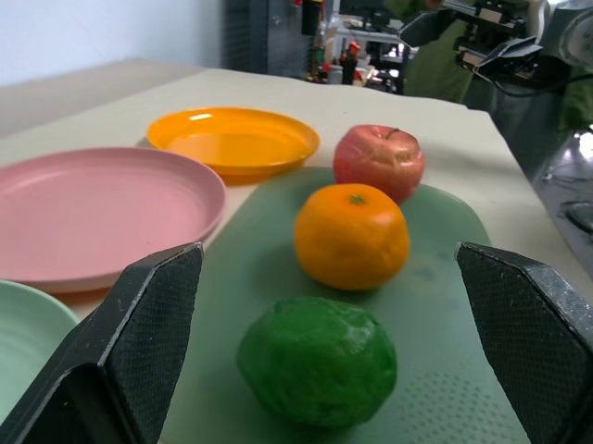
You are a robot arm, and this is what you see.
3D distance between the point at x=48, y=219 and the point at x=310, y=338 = 0.251 meters.
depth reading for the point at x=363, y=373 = 0.141 meters.
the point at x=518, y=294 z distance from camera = 0.074 meters.
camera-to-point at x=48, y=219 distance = 0.286 meters.
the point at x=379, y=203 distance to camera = 0.226 meters.
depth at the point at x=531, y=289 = 0.070 meters.
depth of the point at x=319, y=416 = 0.144 meters.
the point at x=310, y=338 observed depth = 0.145 meters.
